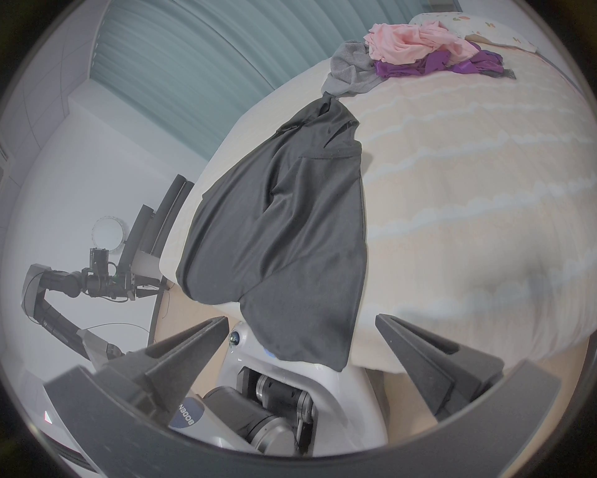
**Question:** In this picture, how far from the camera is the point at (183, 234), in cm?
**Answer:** Estimated at 57.1 cm.

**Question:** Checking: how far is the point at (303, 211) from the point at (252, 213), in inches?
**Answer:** About 4.6 in, straight-line.

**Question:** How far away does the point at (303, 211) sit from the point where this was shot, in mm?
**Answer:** That's 202 mm.

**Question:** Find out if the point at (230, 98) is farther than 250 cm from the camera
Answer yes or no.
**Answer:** No.

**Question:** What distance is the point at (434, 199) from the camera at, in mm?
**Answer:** Its depth is about 122 mm.

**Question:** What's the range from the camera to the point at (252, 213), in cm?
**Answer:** Approximately 28.1 cm.

